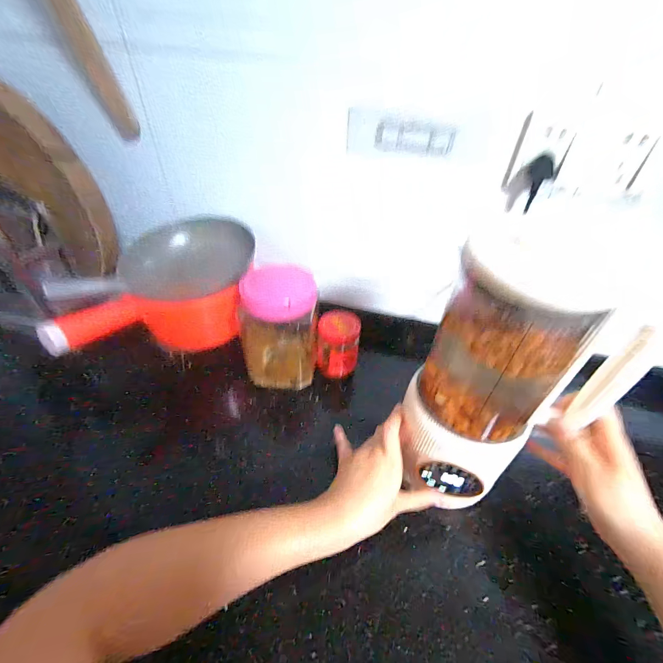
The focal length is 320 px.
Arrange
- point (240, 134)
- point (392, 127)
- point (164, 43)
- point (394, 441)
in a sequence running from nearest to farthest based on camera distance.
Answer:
1. point (394, 441)
2. point (392, 127)
3. point (164, 43)
4. point (240, 134)

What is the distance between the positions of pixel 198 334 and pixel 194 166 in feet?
0.968

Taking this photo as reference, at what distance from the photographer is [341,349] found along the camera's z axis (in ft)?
1.719

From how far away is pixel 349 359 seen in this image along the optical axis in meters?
0.531

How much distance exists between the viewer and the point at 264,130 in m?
0.626

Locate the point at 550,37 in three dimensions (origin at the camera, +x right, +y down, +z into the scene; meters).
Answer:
(0.405, -0.540, 0.610)

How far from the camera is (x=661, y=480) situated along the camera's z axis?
615 millimetres

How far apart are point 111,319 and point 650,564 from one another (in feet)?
2.035

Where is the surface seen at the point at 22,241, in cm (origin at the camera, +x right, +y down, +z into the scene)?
(-44.4, -12.8, 48.4)

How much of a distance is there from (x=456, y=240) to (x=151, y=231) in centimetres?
62.0

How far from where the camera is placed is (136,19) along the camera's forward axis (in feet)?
1.495

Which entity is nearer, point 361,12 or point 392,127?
point 392,127

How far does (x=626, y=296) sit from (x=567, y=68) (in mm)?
474

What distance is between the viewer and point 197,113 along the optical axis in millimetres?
553

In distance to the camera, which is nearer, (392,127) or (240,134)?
(392,127)

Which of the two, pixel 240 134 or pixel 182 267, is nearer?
pixel 182 267

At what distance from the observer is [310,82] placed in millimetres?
638

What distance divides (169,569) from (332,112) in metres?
0.775

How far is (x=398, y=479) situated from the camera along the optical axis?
1.147 ft

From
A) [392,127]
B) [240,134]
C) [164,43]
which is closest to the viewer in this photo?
[392,127]

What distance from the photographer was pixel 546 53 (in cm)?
61.1

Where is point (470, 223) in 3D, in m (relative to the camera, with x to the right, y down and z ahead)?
(0.314, -0.241, 0.734)

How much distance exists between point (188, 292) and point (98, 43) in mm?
327
